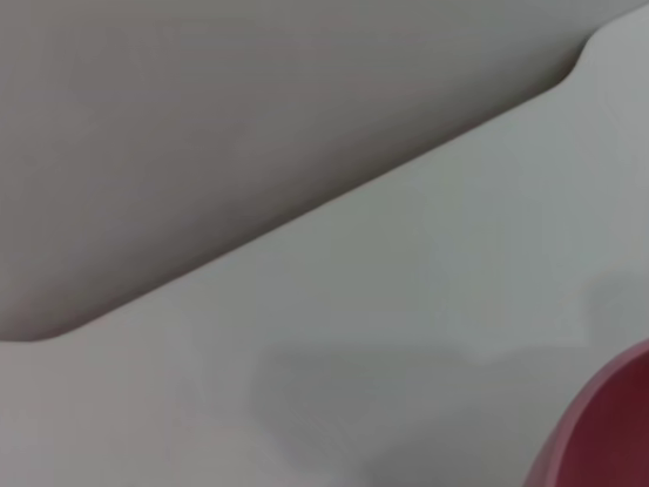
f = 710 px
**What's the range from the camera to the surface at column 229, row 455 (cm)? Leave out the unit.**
31.4

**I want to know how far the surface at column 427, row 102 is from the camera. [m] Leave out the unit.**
0.407

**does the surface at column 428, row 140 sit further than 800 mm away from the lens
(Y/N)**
N

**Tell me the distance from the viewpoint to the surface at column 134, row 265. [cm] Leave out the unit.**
38.1

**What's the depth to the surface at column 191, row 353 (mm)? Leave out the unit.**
343

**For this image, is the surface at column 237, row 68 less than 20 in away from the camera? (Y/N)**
Y

